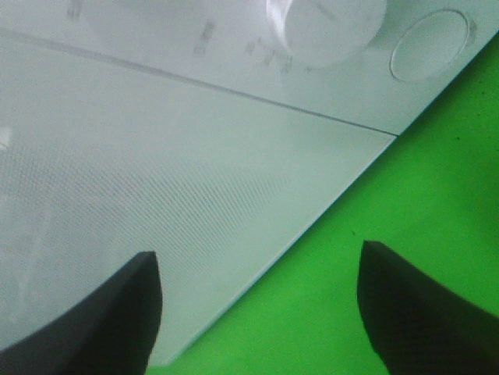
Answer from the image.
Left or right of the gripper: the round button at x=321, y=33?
right
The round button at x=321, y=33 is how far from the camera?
about 12.1 cm
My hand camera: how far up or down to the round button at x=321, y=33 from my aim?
up by 6.9 cm
